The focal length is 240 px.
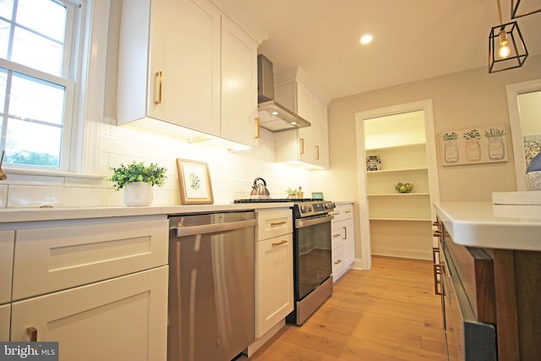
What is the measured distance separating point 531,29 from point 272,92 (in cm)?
253

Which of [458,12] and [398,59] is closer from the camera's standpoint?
[458,12]

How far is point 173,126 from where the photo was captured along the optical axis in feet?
5.13

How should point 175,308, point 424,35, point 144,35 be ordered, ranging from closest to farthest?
point 175,308, point 144,35, point 424,35

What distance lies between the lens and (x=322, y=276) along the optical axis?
2.28 m

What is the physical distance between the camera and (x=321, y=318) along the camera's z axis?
6.61 ft

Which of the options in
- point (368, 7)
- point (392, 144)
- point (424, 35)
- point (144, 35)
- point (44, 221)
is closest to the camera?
point (44, 221)

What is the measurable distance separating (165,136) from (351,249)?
2731 millimetres

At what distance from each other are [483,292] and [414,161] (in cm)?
442

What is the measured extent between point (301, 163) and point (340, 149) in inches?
34.0

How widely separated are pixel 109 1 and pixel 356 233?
352cm

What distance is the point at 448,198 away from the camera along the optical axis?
9.96ft

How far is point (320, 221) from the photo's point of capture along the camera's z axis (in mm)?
2271

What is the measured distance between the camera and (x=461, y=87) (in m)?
3.05

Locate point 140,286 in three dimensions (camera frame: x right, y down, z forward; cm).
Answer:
(-50, 41, 95)

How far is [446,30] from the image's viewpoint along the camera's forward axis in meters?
2.32

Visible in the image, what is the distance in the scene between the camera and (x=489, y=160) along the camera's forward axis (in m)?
2.85

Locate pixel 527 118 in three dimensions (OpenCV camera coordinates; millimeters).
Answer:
(3692, -885, 3514)

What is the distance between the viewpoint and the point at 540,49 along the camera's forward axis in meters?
2.62

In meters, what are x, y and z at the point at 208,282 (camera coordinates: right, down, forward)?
(-0.31, 0.51, 1.22)

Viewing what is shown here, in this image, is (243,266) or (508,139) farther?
(508,139)

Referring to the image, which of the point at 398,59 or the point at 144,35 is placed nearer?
the point at 144,35

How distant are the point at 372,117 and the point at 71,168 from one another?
3519 millimetres
